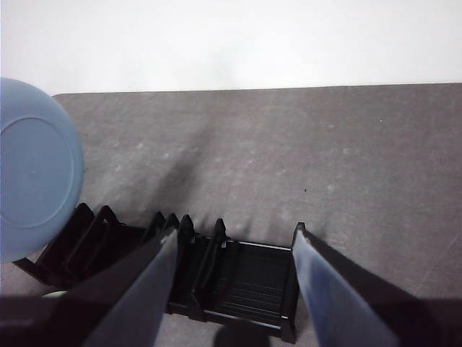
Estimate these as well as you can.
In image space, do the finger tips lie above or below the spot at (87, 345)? Above.
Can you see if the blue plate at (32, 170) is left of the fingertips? Yes.
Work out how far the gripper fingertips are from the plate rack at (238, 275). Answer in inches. 13.3 inches.
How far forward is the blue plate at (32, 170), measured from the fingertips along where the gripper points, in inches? 8.4 inches.
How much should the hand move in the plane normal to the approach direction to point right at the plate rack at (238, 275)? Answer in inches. Right 0.1 inches, down 8.8 inches.
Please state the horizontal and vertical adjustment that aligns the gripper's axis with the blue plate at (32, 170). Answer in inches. Left 8.6 inches, down 2.0 inches.
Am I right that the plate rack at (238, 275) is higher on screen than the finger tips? No.
